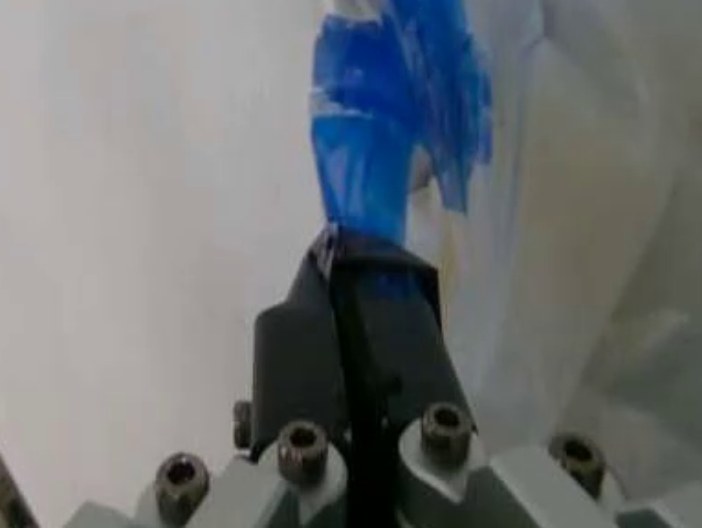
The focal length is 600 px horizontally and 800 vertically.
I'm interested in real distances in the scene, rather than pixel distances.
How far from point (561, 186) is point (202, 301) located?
322 mm

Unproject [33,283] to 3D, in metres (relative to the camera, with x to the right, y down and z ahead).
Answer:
(-0.371, 0.016, 0.649)

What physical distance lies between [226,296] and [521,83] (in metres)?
0.288

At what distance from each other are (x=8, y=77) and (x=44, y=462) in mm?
400

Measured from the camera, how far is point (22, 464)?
783 millimetres

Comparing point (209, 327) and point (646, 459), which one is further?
point (209, 327)

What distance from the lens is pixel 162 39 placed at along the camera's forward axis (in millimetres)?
475

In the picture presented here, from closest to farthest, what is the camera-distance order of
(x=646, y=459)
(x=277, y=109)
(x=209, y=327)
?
1. (x=646, y=459)
2. (x=277, y=109)
3. (x=209, y=327)

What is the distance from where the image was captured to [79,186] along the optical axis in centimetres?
56.8

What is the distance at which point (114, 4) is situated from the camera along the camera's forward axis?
1.596 ft

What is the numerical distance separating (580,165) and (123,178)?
390 mm

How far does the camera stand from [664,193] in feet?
1.112

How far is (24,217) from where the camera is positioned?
24.44 inches

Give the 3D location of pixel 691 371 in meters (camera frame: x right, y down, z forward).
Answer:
(0.184, 0.044, 0.350)

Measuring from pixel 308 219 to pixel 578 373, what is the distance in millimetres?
206

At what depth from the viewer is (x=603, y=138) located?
343 mm

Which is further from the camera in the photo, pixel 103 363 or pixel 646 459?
pixel 103 363

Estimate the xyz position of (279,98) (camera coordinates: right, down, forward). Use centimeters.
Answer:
(-5.5, -9.4, 44.5)

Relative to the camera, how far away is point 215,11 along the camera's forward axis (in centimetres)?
44.7

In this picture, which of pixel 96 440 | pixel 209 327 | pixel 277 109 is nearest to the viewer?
pixel 277 109

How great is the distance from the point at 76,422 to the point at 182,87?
1.274 feet

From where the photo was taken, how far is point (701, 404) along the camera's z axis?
0.350 m

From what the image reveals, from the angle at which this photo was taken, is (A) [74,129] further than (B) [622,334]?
Yes
